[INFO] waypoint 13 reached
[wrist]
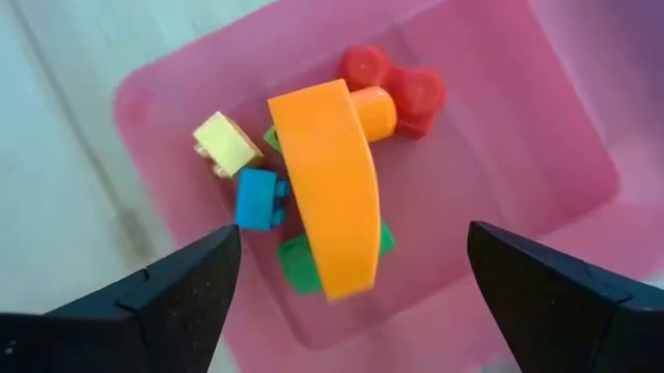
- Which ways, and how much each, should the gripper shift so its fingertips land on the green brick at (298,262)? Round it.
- 3 cm to the left / 4 cm down / 6 cm forward.
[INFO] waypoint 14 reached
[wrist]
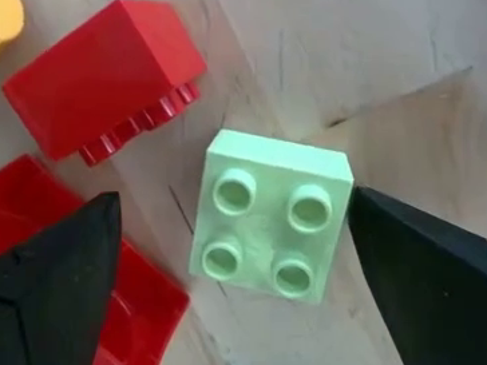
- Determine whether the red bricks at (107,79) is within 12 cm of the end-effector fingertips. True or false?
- True.
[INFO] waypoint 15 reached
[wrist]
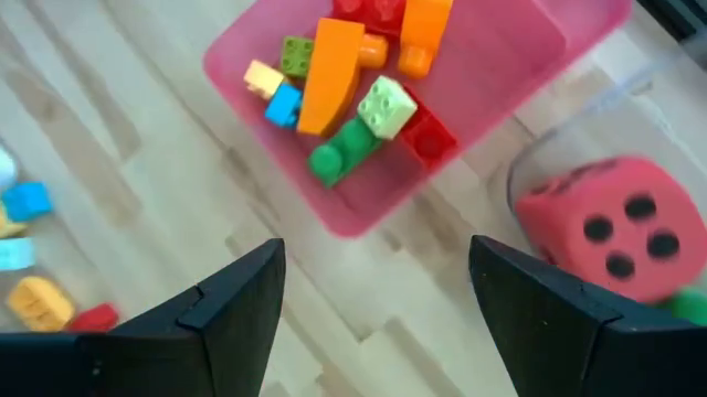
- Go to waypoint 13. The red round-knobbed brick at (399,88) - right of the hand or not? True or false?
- True.
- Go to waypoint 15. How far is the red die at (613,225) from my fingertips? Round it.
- About 19 cm.
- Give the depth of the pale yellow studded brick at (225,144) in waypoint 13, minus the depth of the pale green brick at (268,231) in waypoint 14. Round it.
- 9 cm.
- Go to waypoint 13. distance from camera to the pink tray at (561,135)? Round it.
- About 22 cm.
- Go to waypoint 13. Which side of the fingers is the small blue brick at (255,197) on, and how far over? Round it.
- 5 cm to the left.
